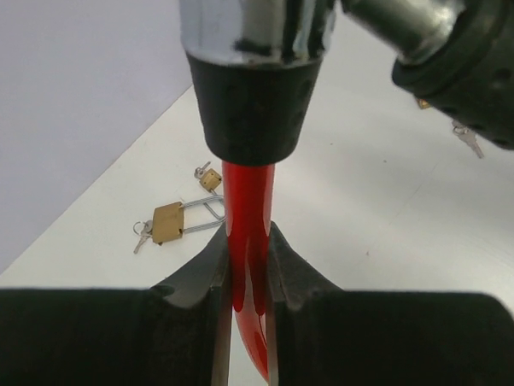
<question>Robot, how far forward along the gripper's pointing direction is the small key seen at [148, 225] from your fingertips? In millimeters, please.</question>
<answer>Roughly 201 millimeters ahead of the tips.</answer>
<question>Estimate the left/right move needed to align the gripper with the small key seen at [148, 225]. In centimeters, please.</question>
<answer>16.5 centimeters to the left, more or less.</answer>
